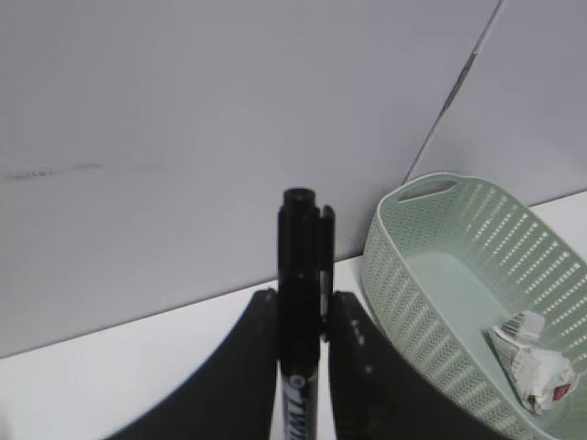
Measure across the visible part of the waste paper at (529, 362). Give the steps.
Actual span ≈ 4.1 cm
Endpoints: (506, 375), (554, 350)
Span in the image = √((554 - 506)² + (375 - 350)²) = 54 px
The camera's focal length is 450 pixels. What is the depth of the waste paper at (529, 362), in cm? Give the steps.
Distance from the camera = focal length · actual span / span in the image = 450 · 4.1 / 54 = 34.2 cm
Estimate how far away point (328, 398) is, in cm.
33.7
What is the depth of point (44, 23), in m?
0.170
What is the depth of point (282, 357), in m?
0.112
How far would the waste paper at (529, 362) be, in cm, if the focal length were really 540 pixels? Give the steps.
Distance from the camera = focal length · actual span / span in the image = 540 · 4.1 / 54 = 41.0 cm
